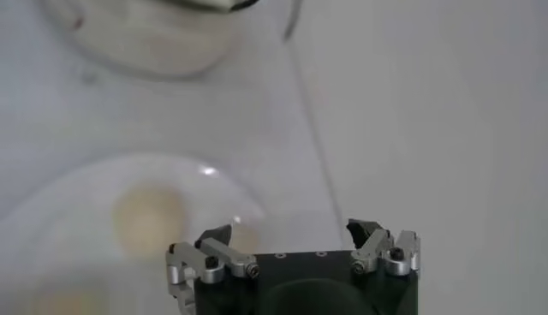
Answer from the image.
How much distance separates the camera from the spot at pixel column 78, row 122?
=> 12.8 inches
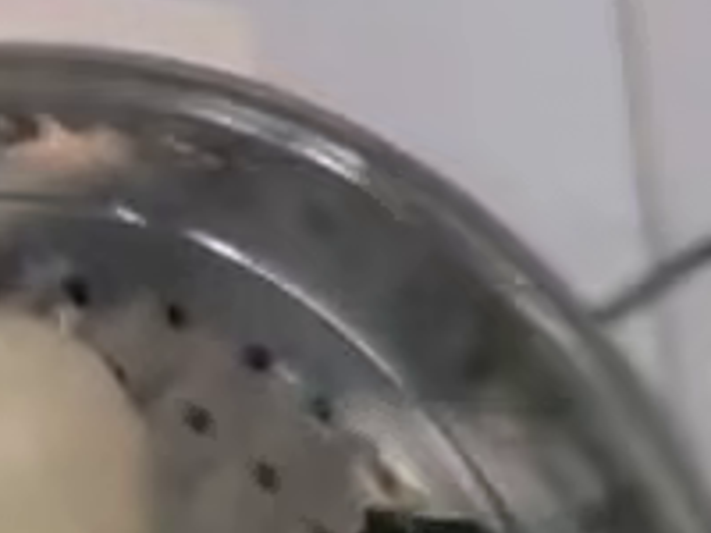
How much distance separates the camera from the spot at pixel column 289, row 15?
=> 20.4 inches
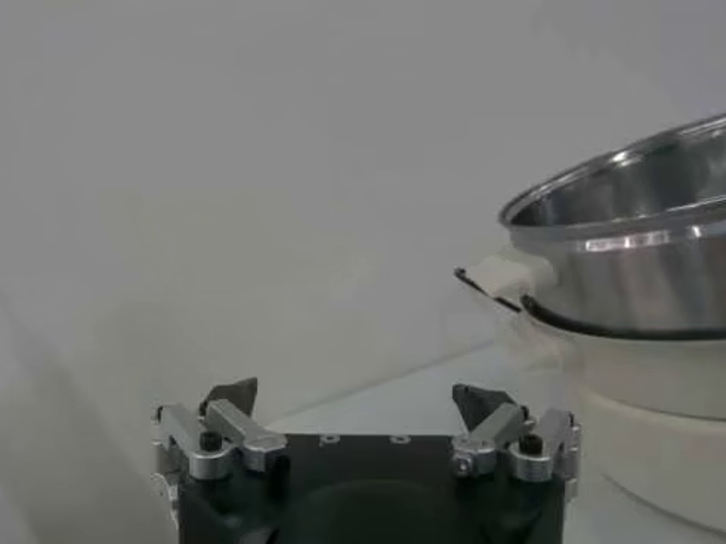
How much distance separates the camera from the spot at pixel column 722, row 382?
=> 10.7 inches
